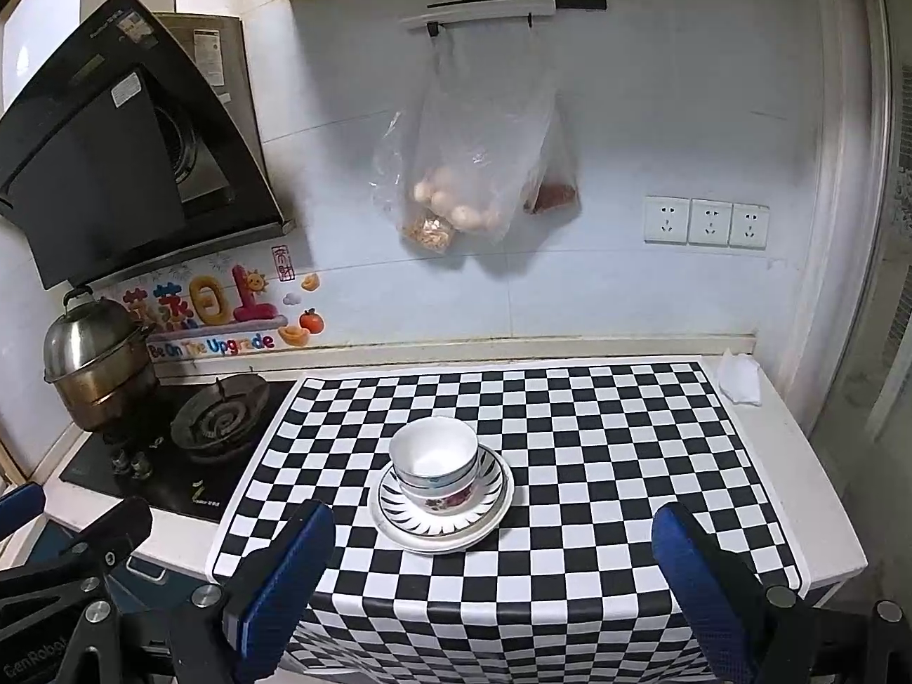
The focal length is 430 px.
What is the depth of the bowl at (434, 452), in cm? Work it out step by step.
Actual size ≈ 11.0 cm
Edge pixels: (390, 457), (477, 457)
Apparent size = 477 - 390 = 87 px
Distance = focal length · actual size / apparent size = 430 · 11.0 / 87 = 54.4 cm
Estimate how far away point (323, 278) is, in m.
0.825
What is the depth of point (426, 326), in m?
0.884
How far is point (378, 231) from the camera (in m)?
0.760
